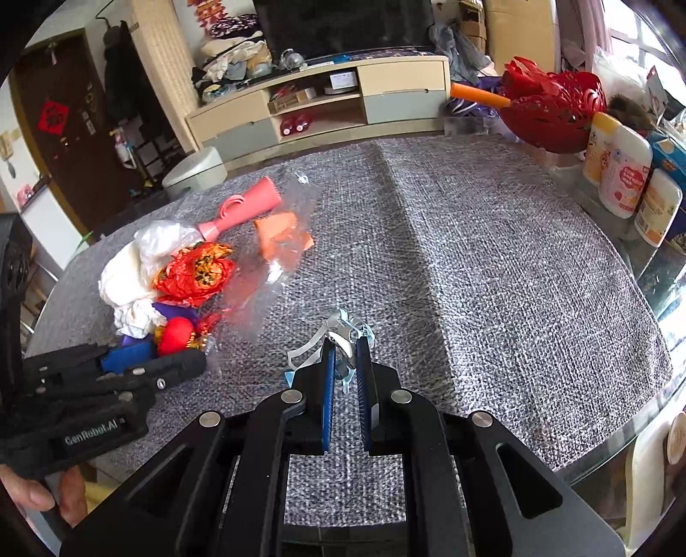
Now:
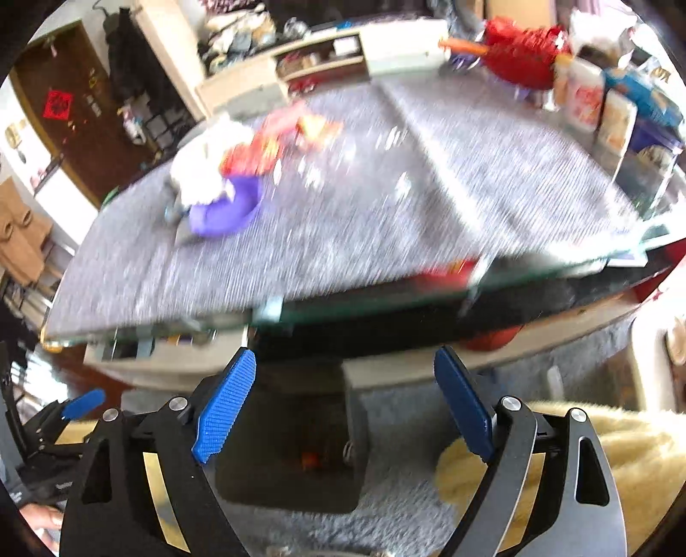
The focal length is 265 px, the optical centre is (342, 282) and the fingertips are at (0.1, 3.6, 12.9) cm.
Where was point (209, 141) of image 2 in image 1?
[142, 245]
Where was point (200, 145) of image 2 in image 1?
[132, 251]
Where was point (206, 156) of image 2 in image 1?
[138, 266]
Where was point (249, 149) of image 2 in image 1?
[187, 264]
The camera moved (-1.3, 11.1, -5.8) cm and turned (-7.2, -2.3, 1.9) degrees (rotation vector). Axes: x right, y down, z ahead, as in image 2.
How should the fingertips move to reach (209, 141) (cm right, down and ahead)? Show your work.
Same point in image 1: (142, 245)
Lens distortion: too large to triangulate
Depth by eye: about 23.1 cm
Right of the camera: about -14.5 cm
Down from the camera: about -15.3 cm
Offset = (right, down, depth) - fingertips = (-14.5, -15.3, 23.1) - (0.1, 3.6, 12.9) = (-14.6, -18.9, 10.2) cm
Between the fingers? no
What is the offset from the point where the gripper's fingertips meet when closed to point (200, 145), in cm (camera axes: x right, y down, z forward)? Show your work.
Same point in image 1: (132, 251)
Lens distortion: too large to triangulate
Depth by eye: about 23.2 cm
Right of the camera: about -15.6 cm
Down from the camera: about -15.1 cm
Offset = (right, down, depth) - fingertips = (-15.6, -15.1, 23.2) - (0.1, 3.6, 12.9) = (-15.7, -18.7, 10.3) cm
Between the fingers? no
